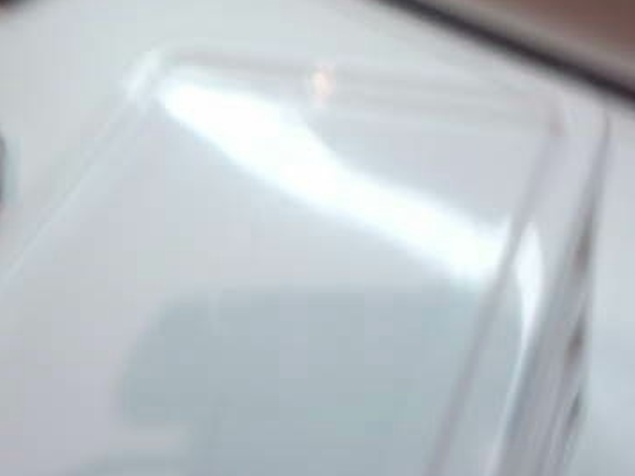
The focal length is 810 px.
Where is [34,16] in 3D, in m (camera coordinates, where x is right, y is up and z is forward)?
(-0.225, 0.176, 0.632)

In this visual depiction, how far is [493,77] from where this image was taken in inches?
18.96

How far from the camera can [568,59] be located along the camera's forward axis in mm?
479

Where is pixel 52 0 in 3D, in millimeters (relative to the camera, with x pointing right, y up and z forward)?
(-214, 192, 642)

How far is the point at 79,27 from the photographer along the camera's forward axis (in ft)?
2.00

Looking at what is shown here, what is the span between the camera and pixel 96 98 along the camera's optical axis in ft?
1.79

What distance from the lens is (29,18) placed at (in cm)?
63.1

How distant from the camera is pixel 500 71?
484 millimetres

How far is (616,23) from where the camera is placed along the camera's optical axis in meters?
0.49

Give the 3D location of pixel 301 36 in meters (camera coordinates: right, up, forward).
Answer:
(-0.011, 0.138, 0.547)

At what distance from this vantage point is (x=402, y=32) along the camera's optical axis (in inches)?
20.78

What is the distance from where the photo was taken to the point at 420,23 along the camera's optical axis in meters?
0.53
